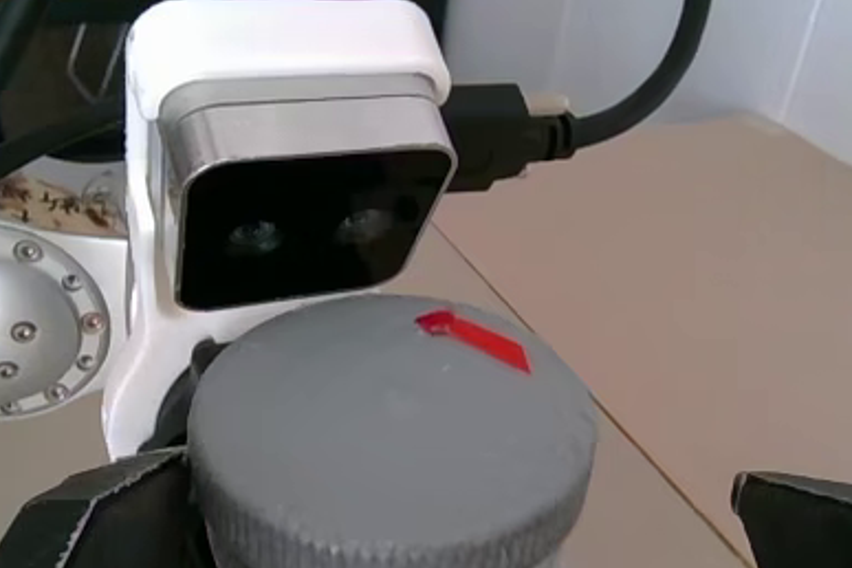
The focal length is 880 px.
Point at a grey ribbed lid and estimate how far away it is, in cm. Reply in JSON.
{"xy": [384, 467], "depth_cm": 9.1}
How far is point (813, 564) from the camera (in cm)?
8.6
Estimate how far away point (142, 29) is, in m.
0.118
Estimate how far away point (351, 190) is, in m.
0.121
